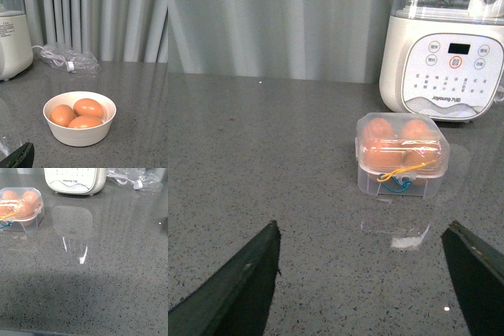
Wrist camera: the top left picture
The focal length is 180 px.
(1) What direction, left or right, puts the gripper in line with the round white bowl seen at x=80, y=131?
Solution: left
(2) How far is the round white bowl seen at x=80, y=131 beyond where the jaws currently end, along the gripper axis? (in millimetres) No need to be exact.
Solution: 123
